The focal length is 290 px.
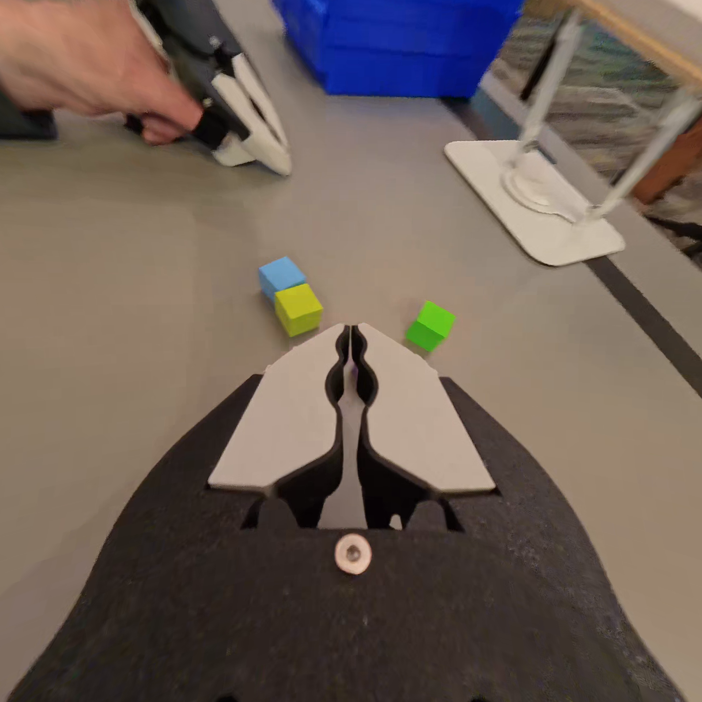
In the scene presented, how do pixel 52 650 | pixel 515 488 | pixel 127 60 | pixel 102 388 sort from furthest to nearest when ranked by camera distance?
1. pixel 127 60
2. pixel 102 388
3. pixel 515 488
4. pixel 52 650

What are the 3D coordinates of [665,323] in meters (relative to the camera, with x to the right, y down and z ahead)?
(0.346, -0.031, 0.324)

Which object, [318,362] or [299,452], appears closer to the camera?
[299,452]

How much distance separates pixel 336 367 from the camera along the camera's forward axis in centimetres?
9.8

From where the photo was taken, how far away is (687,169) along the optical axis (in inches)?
70.83

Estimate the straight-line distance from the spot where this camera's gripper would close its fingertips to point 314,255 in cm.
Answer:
15.2

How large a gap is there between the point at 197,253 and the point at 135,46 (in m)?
0.149

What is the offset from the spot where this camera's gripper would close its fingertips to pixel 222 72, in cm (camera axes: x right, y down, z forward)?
(-11.3, -23.4, 11.6)

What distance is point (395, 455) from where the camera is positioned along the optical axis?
0.231 ft

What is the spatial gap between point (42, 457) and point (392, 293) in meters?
0.258

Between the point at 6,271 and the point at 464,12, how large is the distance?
56.7 centimetres

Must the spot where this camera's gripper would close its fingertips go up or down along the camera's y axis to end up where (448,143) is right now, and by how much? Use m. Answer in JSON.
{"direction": "up", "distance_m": 0.279}

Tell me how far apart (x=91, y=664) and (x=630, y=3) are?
449 millimetres

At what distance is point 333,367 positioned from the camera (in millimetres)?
98

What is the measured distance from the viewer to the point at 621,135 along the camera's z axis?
2.522 meters

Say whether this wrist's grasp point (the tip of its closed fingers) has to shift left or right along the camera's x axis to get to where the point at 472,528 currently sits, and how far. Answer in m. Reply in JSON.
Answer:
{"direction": "right", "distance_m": 0.023}

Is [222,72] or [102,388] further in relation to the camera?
[222,72]

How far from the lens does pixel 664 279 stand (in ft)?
1.186

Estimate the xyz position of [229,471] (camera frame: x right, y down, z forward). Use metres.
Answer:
(-0.027, 0.027, 0.066)

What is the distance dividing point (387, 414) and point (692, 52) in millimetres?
359

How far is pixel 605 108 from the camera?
2.755 metres

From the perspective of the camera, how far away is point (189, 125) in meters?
0.249

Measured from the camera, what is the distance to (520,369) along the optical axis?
25.5 cm

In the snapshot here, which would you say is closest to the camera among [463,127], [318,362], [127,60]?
[318,362]

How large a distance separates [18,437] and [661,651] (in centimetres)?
39.7

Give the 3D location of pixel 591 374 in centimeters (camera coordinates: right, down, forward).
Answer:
(22.0, 2.2, 26.9)

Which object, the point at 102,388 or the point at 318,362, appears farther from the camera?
the point at 102,388
